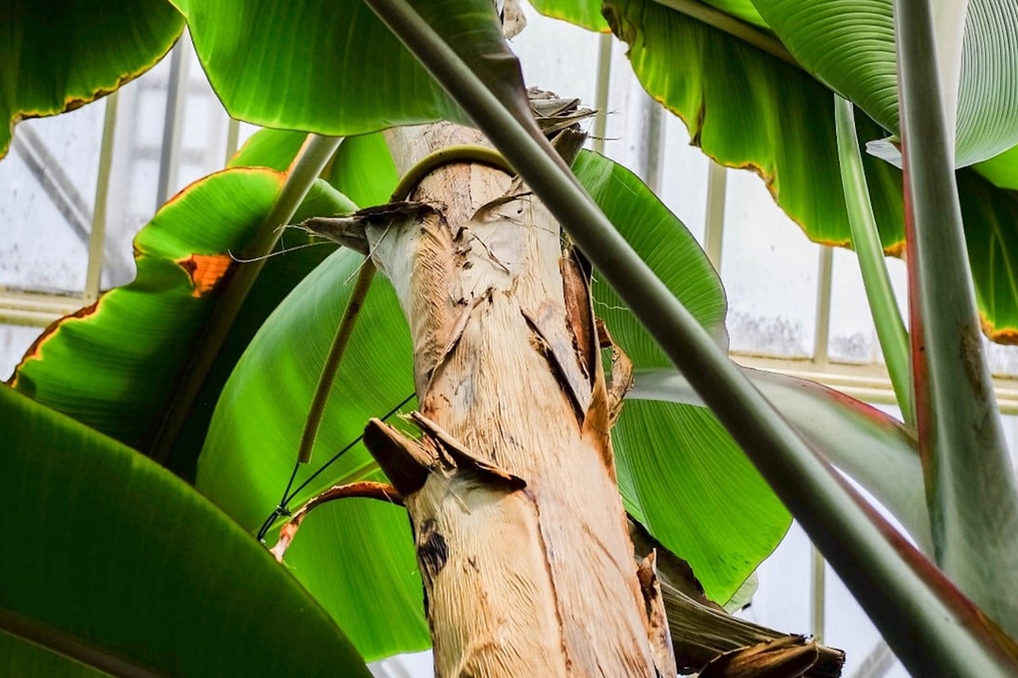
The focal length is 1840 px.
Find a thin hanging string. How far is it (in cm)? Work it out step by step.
Pixel: (320, 469)
Opposite edges: (258, 529), (412, 392)
Size in the image = √((412 - 258)² + (529 - 392)²) = 206 px
Physical size ≈ 25.9 cm
Depth = focal length · physical size / size in the image = 1840 · 25.9 / 206 = 231.3 cm
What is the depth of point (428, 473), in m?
1.86
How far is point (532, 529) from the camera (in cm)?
179.7
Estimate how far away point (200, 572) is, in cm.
163.2
